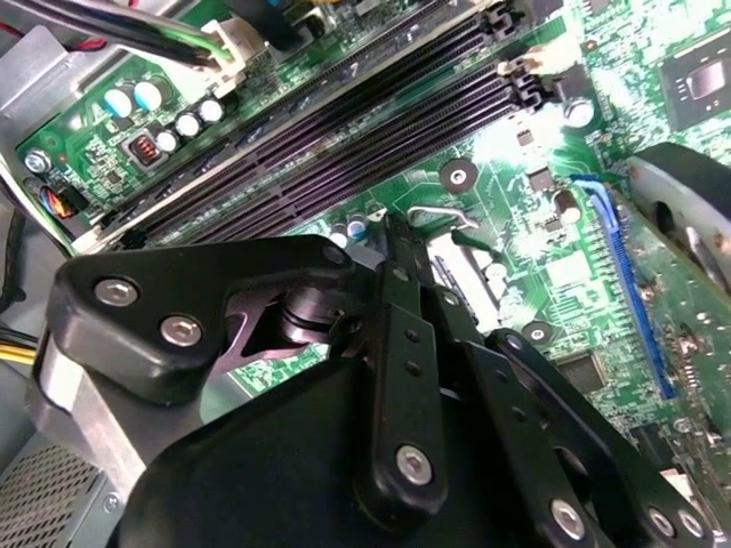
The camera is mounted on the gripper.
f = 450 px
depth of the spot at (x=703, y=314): 0.100 metres.
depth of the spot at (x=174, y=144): 0.133 metres.
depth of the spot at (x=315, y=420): 0.072 metres.
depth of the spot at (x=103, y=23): 0.085 metres.
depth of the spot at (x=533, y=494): 0.067 metres.
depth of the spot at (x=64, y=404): 0.077 metres.
